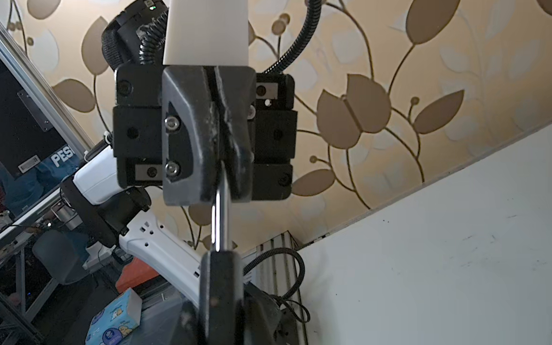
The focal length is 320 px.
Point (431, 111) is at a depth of 723 mm.
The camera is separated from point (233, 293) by 88 mm.
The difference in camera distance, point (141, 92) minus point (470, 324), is -327 mm.
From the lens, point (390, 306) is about 554 mm away.
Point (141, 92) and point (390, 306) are 517 mm apart.
